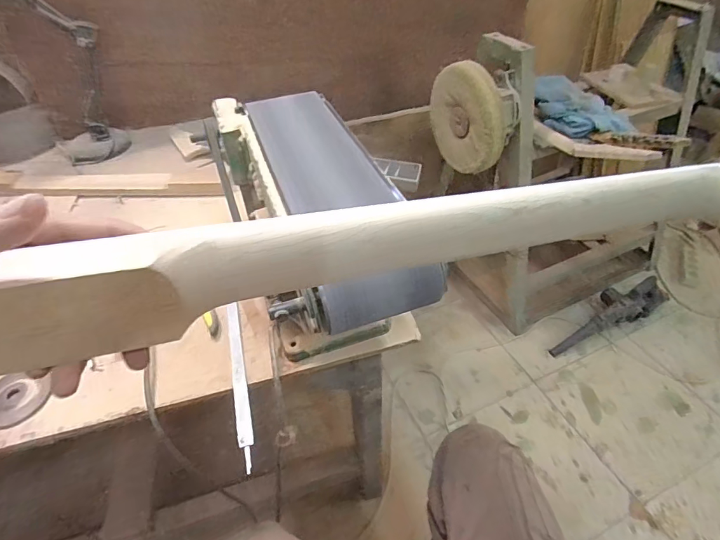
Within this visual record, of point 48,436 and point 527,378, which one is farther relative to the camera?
point 527,378

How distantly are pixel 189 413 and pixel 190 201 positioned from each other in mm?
478

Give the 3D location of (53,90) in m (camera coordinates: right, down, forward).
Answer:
(-0.724, -0.424, 1.018)

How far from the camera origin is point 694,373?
132.3 cm

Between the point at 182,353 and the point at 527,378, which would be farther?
the point at 527,378

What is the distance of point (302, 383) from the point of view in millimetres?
1254

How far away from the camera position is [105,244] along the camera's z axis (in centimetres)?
22.9

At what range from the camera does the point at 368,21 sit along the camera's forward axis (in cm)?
117.9

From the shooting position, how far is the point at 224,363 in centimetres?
61.1

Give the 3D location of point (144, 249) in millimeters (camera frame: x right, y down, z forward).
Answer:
(-111, -10, 222)

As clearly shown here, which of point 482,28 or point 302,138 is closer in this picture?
point 302,138

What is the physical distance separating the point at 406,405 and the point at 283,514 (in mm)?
452

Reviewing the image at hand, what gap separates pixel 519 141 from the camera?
1127 mm

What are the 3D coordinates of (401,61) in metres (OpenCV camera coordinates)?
(0.126, -0.628, 1.295)

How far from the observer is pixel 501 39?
1089mm

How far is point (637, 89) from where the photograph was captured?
4.436 ft

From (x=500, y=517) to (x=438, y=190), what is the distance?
3.492 ft

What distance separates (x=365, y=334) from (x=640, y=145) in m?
0.887

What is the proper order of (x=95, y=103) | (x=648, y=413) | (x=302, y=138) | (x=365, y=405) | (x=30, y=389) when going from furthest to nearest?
(x=648, y=413) > (x=95, y=103) > (x=365, y=405) > (x=30, y=389) > (x=302, y=138)

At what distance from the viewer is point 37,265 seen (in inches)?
8.09

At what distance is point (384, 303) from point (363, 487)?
35.99 inches

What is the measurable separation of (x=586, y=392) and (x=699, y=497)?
339mm

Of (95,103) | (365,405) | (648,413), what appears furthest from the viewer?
(648,413)
